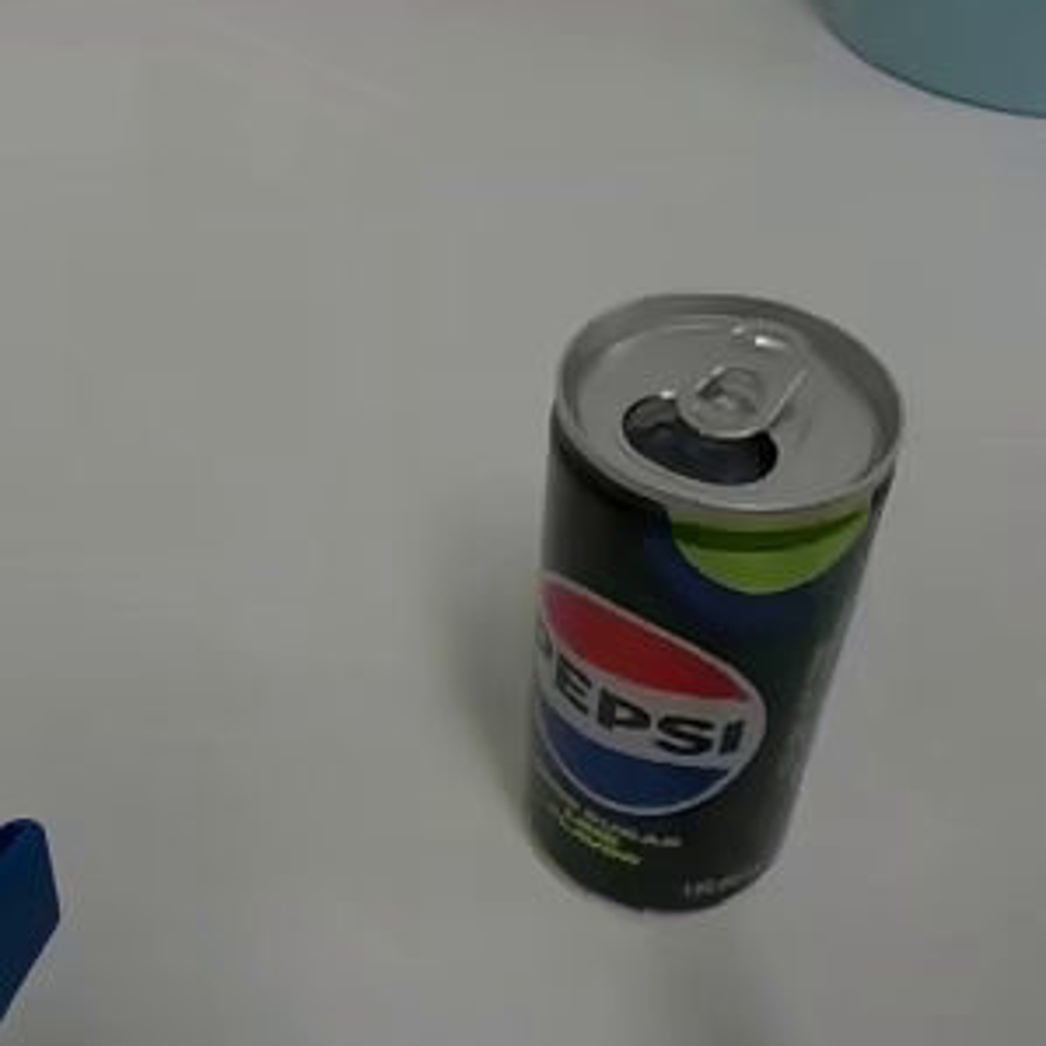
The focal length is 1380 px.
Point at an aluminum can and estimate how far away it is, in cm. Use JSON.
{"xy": [704, 613], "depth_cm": 19.9}
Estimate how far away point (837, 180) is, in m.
0.467
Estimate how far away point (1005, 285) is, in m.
0.420
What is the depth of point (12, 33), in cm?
51.9
